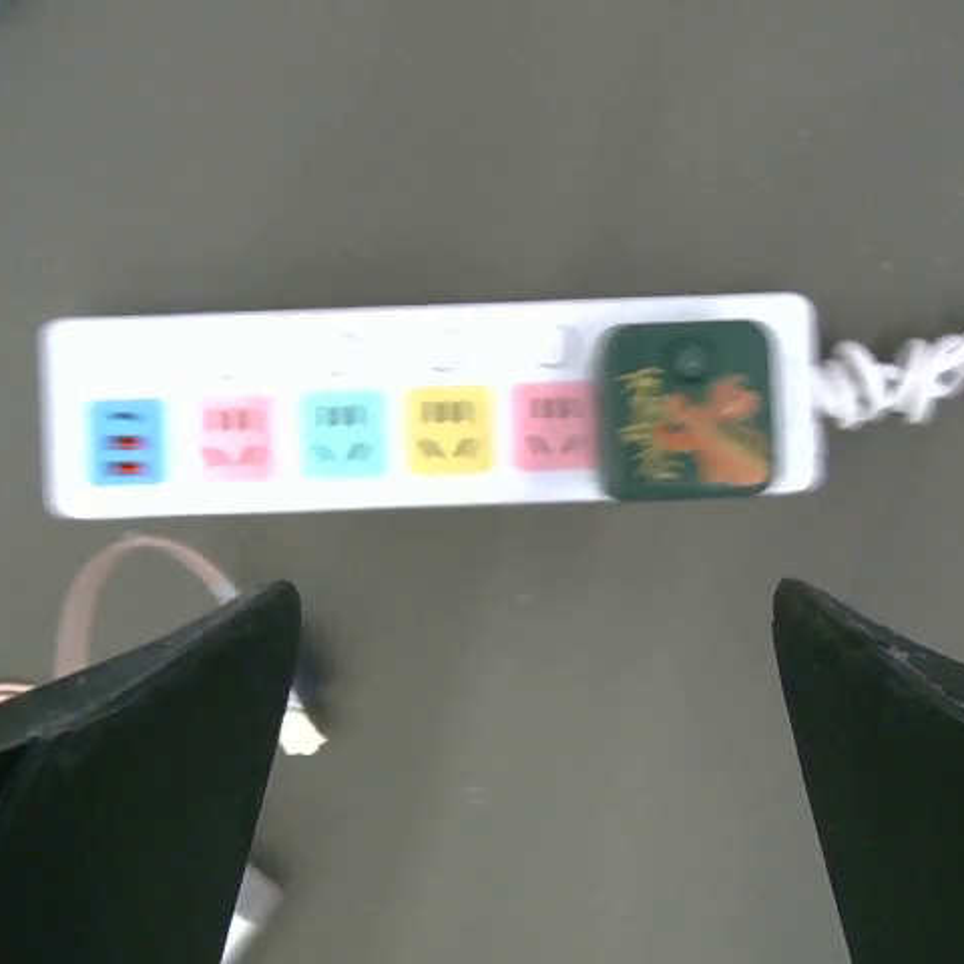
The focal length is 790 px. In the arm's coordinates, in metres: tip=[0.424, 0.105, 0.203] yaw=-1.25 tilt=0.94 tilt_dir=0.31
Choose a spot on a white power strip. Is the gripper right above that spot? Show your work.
White power strip: at (256, 412)
Spot straight below the gripper: (538, 567)
Error right in the image ~ -0.110 m
Error up in the image ~ 0.060 m
Image right, in the arm's axes = (cos(yaw), sin(yaw)) = (cos(-1.25), sin(-1.25)) = (0.315, -0.949)
Image up, in the arm's axes = (-sin(yaw), cos(yaw)) = (0.949, 0.315)
Move = error right * image right + error up * image up = -0.110 * (0.315, -0.949) + 0.060 * (0.949, 0.315) = (0.022, 0.123) m
New position = tip + move = (0.424, 0.105) + (0.022, 0.123) = (0.446, 0.228) m
Distance to move = sqrt(0.022**2 + 0.123**2) = 0.125 m
Lined up (within 0.02 m)? 0.125 >= 0.02, so no
